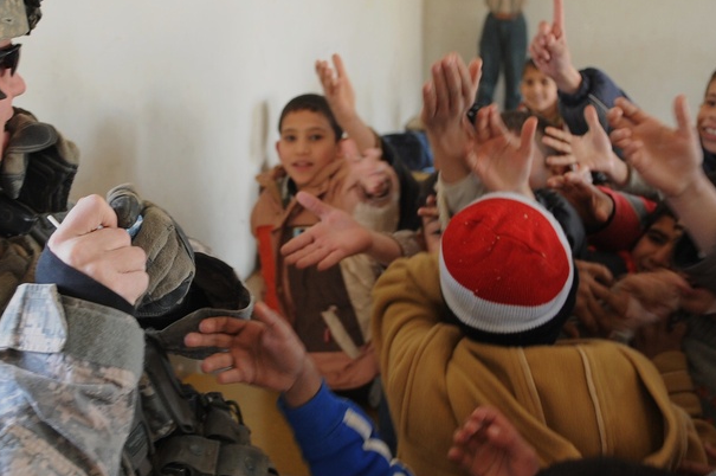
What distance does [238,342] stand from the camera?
1207mm

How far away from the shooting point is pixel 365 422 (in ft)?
4.14

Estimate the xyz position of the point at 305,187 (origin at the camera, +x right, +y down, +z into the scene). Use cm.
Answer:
(-18, -17, 256)

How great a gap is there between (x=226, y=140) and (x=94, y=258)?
1871 mm

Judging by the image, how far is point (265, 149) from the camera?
3.02m

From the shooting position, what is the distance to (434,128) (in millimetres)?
1736

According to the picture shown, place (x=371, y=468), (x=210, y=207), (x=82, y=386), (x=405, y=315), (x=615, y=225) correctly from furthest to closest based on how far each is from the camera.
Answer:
(x=210, y=207)
(x=615, y=225)
(x=405, y=315)
(x=371, y=468)
(x=82, y=386)

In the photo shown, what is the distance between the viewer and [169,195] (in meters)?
2.29

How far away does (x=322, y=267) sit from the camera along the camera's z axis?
1.70 m

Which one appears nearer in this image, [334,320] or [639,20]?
[334,320]

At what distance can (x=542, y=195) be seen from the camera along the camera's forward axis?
77.6 inches

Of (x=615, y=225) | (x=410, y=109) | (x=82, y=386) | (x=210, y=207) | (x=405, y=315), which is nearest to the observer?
(x=82, y=386)

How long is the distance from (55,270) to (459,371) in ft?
2.46

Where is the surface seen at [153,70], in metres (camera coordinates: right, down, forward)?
(-0.58, -0.47, 2.10)

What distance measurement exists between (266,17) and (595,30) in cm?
422

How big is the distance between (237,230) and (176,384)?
5.33ft

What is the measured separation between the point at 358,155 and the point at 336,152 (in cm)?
10

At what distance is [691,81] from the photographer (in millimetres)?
6209

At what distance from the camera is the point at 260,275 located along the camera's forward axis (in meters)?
2.98

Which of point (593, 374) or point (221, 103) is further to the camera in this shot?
point (221, 103)

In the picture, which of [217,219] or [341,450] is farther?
[217,219]

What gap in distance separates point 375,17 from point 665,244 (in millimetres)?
3164

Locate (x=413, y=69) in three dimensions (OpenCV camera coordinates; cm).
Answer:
(44, -136, 619)
